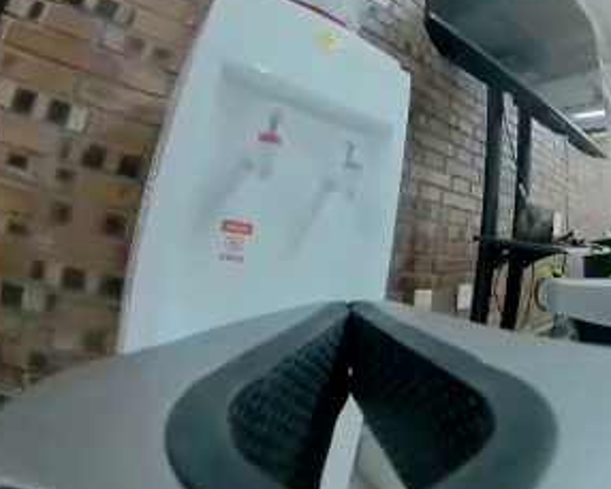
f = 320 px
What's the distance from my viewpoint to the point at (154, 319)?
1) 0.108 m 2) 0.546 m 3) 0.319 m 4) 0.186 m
3
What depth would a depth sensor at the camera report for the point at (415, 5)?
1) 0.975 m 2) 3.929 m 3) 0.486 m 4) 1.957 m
1
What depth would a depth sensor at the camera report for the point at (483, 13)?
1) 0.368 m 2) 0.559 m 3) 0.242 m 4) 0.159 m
2
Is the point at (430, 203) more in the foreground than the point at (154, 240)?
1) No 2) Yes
1
